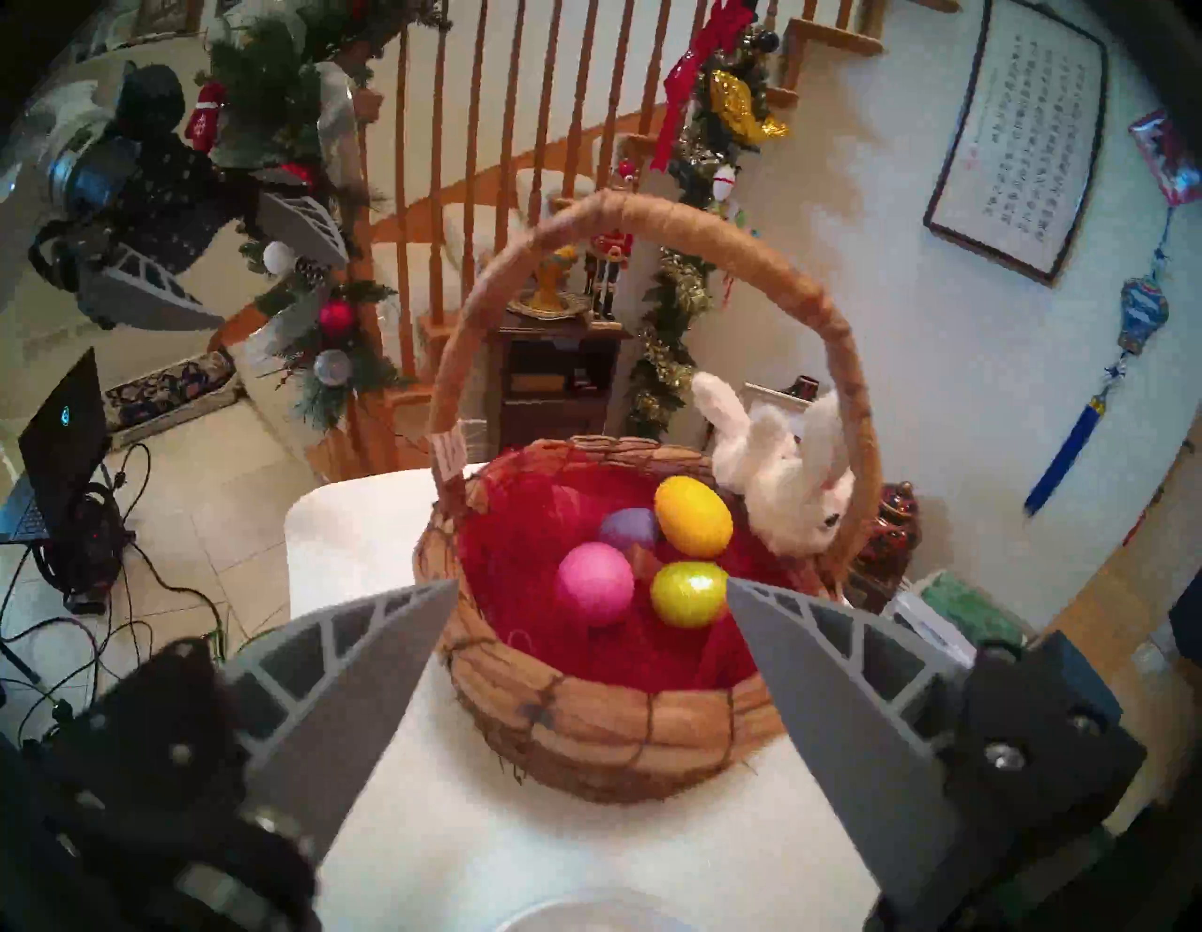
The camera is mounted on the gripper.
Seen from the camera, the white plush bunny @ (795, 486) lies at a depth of 24.7 cm.
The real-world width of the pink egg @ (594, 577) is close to 3.4 cm.
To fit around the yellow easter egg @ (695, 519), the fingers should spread 5.4 cm.
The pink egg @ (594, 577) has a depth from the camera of 21.6 cm.
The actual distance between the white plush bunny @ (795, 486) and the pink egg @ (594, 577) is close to 12.2 cm.
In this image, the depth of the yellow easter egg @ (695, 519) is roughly 26.5 cm.
